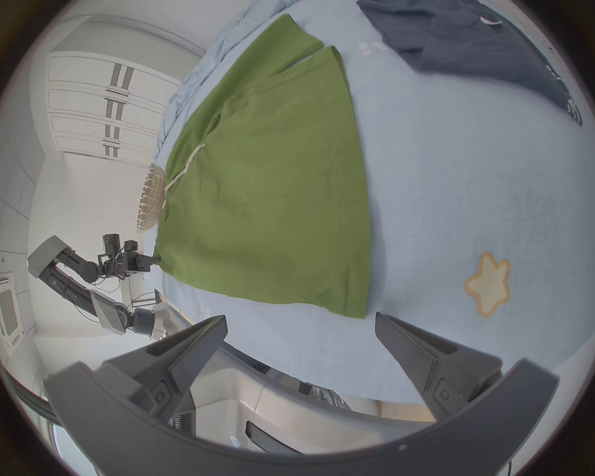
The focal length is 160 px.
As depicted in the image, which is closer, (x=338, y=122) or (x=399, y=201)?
(x=399, y=201)

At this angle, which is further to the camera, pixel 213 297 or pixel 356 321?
pixel 213 297

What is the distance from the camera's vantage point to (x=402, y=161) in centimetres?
9.1

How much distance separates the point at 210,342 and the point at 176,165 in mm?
413

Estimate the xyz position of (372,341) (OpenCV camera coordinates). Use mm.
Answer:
(53, 72, 95)

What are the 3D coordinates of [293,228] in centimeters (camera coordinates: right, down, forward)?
(-0.3, -0.8, 13.2)

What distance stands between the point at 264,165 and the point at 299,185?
0.163 feet

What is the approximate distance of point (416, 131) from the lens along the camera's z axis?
0.274ft

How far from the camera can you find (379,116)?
99mm

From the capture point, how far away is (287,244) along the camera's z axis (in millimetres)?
133

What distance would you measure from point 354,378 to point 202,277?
198 mm

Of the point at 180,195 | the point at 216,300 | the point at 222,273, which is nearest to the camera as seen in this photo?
the point at 222,273

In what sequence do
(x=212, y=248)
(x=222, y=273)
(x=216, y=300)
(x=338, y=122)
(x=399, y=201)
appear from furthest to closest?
1. (x=216, y=300)
2. (x=212, y=248)
3. (x=222, y=273)
4. (x=338, y=122)
5. (x=399, y=201)

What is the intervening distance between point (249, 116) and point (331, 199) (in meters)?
0.148

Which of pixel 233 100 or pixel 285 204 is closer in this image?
pixel 285 204

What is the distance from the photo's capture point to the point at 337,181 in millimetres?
116

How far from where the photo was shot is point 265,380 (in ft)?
0.532

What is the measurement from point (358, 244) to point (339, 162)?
0.064 meters

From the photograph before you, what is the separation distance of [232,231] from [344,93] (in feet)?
0.597

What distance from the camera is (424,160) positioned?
8.2 cm

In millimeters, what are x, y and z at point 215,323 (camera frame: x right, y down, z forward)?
(-45, 47, 78)

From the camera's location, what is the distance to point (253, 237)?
0.154 metres

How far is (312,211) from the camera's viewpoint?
12.7cm
